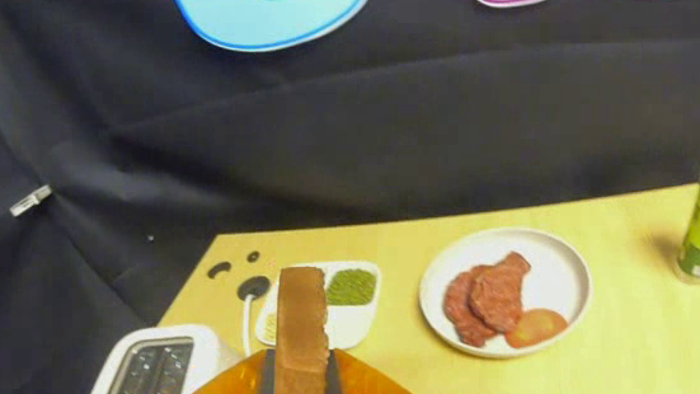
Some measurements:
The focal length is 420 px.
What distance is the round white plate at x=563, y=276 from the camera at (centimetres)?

The round white plate at x=563, y=276 sits about 44 centimetres away.

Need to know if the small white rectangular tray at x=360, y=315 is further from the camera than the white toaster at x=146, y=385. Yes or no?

Yes

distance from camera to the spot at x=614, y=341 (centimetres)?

It's about 35 centimetres away.

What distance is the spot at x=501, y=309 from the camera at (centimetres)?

Estimated at 41 centimetres.

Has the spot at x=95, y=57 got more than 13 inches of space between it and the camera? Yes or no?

Yes

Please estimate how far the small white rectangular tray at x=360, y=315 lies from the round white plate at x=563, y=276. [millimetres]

Close to 247 millimetres.

